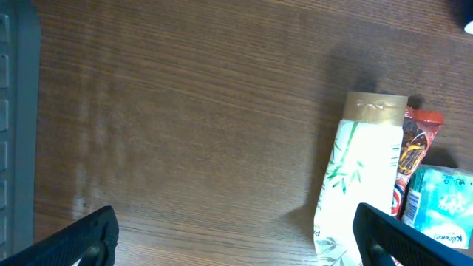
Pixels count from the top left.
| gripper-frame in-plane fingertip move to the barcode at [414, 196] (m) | right 0.17 and down 0.08 |
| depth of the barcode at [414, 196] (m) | 0.23 |
